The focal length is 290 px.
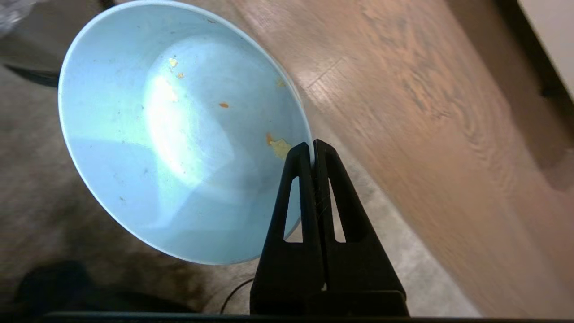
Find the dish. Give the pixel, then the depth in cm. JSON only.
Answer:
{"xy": [179, 130], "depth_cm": 16.0}

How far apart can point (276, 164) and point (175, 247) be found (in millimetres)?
67

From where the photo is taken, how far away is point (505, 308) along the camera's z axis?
0.87 metres

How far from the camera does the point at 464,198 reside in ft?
2.59

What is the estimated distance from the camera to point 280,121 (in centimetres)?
14.6

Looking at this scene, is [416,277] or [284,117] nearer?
[284,117]

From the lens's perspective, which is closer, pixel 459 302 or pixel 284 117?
pixel 284 117

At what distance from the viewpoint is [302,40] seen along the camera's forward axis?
65.2cm

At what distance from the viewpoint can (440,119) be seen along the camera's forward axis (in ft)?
2.46

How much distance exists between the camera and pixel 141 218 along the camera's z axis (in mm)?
147

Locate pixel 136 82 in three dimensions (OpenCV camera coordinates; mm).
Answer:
(-75, -40, 141)

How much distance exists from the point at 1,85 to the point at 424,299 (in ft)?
3.55

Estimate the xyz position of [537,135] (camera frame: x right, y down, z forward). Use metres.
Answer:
(0.719, -0.080, 0.823)

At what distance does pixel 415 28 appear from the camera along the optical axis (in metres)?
0.71

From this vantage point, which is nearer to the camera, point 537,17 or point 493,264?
point 537,17

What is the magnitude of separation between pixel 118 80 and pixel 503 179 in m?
0.97

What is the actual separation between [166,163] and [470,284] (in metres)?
0.96

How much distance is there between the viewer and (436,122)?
750 mm
